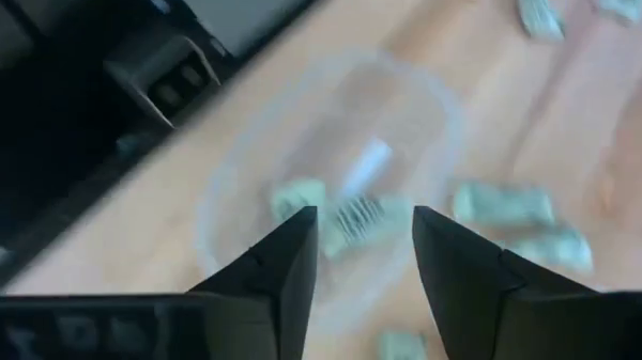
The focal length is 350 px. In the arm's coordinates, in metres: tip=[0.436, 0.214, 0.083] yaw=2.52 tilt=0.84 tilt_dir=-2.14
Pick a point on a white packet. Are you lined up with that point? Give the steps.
White packet: pixel (366, 220)
Spot straight below the gripper: (367, 276)
Error right in the image ≈ 0.000 m
Error up in the image ≈ 0.027 m
Image right, in the arm's axes = (cos(yaw), sin(yaw)) = (cos(2.52), sin(2.52)) = (-0.813, 0.582)
Image up, in the arm's axes = (-sin(yaw), cos(yaw)) = (-0.582, -0.813)
Move = error right * image right + error up * image up = 0.000 * (-0.813, 0.582) + 0.027 * (-0.582, -0.813) = (-0.016, -0.022) m
New position = tip + move = (0.436, 0.214) + (-0.016, -0.022) = (0.420, 0.192) m
Distance to move = sqrt((-0.016)^2 + (-0.022)^2) = 0.027 m
Lined up (within 0.02 m)? 0.027 >= 0.02, so no
